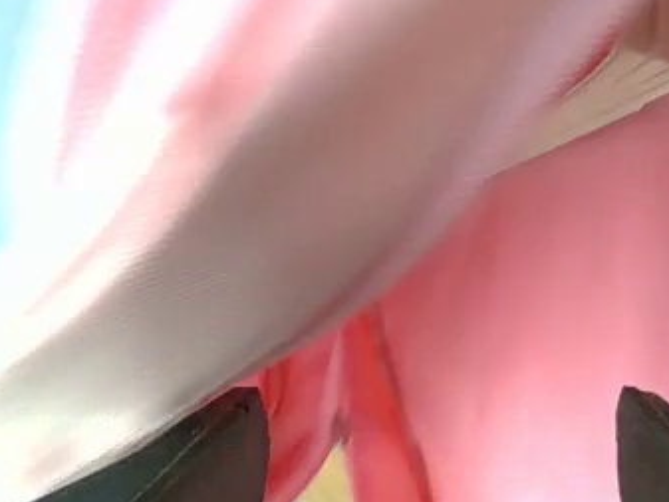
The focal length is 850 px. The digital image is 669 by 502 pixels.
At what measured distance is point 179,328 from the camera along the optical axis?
116 millimetres

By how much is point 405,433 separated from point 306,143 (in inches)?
8.60

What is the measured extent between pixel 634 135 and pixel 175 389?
16.9 centimetres

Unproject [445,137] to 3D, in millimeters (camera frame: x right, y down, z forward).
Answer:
(14, -14, 109)

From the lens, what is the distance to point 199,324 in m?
0.116

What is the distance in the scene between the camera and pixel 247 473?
0.444 feet

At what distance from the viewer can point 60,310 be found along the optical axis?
112 millimetres

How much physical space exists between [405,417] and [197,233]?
8.52 inches

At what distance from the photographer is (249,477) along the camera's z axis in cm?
13.7

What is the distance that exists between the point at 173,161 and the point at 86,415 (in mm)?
43

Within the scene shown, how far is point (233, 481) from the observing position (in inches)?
5.03

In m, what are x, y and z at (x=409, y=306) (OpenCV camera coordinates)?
(0.028, 0.020, 0.305)

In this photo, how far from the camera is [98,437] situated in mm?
128

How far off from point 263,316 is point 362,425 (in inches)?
7.91

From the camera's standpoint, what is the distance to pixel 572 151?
0.255m

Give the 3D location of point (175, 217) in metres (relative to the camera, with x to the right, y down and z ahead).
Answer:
(-0.019, -0.004, 0.105)

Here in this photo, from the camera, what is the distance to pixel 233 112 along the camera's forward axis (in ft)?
0.339

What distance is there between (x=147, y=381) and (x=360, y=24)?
5.7 cm
